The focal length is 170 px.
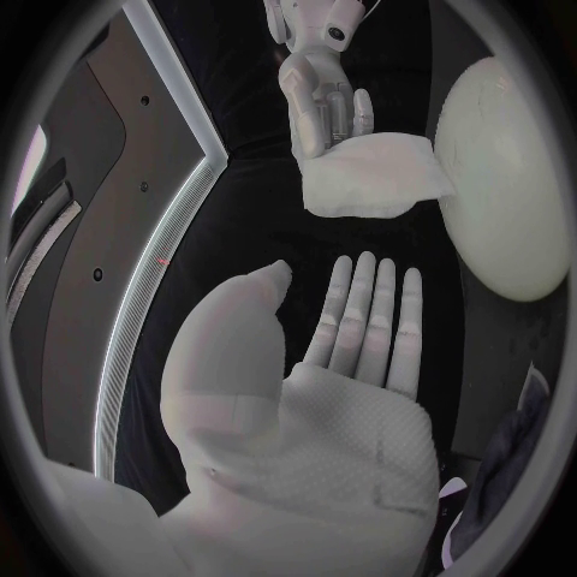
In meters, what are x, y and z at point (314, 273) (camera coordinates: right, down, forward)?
(0.096, -0.049, 0.643)

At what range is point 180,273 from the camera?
95.0cm

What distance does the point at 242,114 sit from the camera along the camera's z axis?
0.879 m

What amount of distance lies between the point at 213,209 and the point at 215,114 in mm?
641

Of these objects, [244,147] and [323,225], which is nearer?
[323,225]

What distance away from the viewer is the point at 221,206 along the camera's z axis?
40.51 inches

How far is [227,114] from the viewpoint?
89.6 centimetres

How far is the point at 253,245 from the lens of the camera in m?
0.803

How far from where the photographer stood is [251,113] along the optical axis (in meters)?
0.857

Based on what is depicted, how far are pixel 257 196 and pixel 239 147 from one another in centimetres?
57.1

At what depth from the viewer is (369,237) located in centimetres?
60.1

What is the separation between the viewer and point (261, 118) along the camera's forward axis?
87.4cm

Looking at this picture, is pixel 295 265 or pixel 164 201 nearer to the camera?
pixel 295 265

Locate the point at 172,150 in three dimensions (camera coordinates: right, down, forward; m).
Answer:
(-0.843, -0.793, 0.826)

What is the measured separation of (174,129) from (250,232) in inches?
35.67

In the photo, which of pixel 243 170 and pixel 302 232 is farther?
pixel 243 170

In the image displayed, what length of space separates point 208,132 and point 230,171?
0.324m

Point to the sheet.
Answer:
(367, 177)
